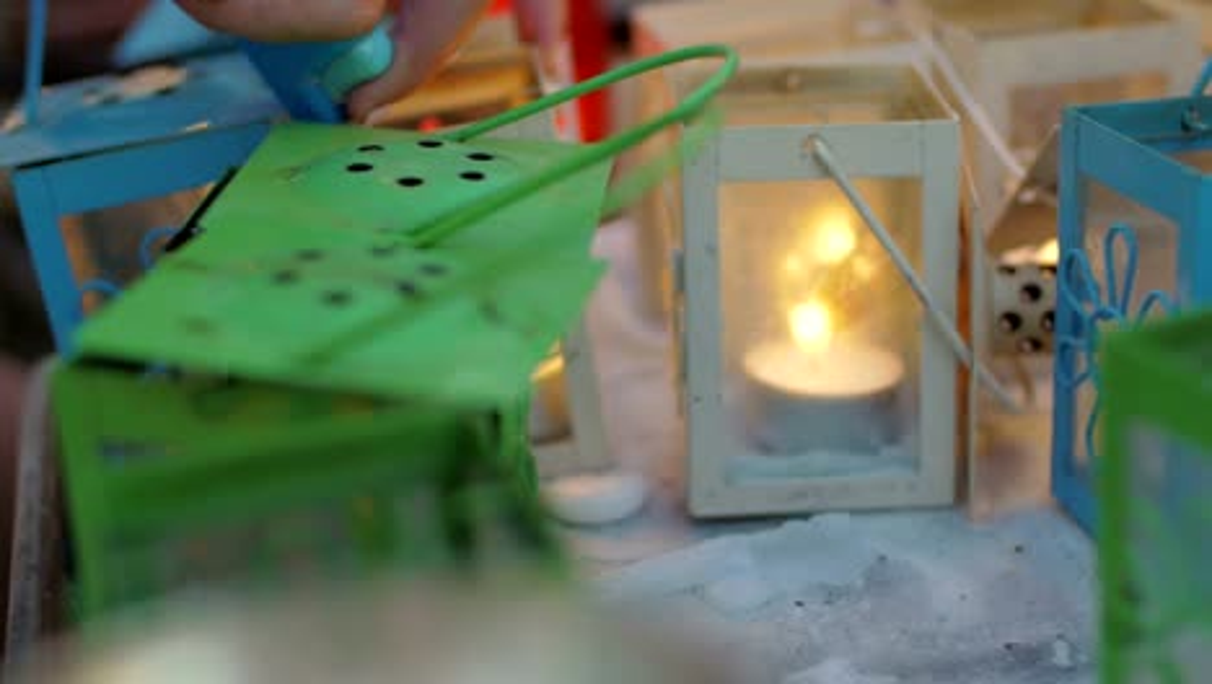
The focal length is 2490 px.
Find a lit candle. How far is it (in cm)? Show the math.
Location: (819, 389)
Opposite edges: (747, 376), (894, 402)
Apparent span = √((894 - 747)² + (402 - 376)²) = 149 px
Actual span ≈ 3.5 cm
Distance = focal length × actual span / apparent span = 2490 × 3.5 / 149 = 58.5 cm
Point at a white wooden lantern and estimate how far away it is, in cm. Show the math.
Location: (819, 294)
Opposite edges: (804, 511), (830, 66)
Apparent span = √((830 - 804)² + (511 - 66)²) = 446 px
Actual span ≈ 10.3 cm
Distance = focal length × actual span / apparent span = 2490 × 10.3 / 446 = 57.5 cm
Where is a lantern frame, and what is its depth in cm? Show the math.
Location: (705, 312)
Opposite edges: (783, 509), (855, 68)
Apparent span = √((855 - 783)² + (509 - 68)²) = 447 px
Actual span ≈ 10.1 cm
Distance = focal length × actual span / apparent span = 2490 × 10.1 / 447 = 56.3 cm
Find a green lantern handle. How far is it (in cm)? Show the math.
Location: (589, 151)
Opposite edges: (410, 234), (734, 53)
Apparent span = √((734 - 410)² + (234 - 53)²) = 371 px
Actual span ≈ 7.0 cm
Distance = focal length × actual span / apparent span = 2490 × 7.0 / 371 = 47.0 cm
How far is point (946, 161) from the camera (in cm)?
55.6
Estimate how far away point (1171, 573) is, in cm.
43.2
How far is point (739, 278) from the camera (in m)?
0.575
